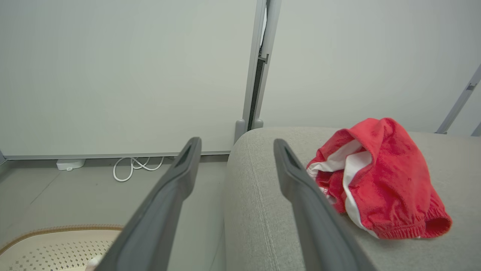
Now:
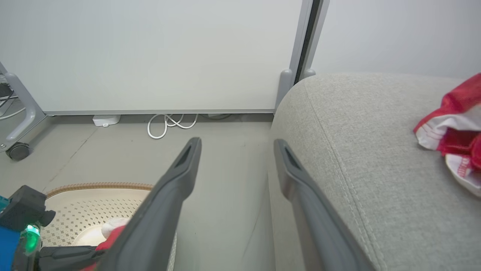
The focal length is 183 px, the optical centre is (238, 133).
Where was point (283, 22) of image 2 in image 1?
[235, 85]
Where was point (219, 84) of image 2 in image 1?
[184, 130]
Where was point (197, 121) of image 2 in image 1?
[162, 163]
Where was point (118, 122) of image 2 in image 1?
[83, 165]
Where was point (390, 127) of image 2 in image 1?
hidden
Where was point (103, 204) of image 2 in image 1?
[70, 246]
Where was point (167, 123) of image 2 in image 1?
[133, 166]
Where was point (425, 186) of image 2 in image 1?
hidden
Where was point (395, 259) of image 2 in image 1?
[279, 251]
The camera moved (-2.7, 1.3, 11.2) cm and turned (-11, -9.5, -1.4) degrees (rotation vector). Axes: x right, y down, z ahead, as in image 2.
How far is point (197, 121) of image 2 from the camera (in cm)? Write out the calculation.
In image 1: (162, 163)
Lens distortion: small
With the camera's turn undone = (162, 163) rotated by (11, 9.5, 1.4) degrees = (196, 126)
Shift in y = 126 − 121 = 5 px, too small to triangulate
Depth ≈ 77.4 cm
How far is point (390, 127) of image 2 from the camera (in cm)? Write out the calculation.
In image 1: hidden, so can't triangulate
Depth ≈ 20.8 cm
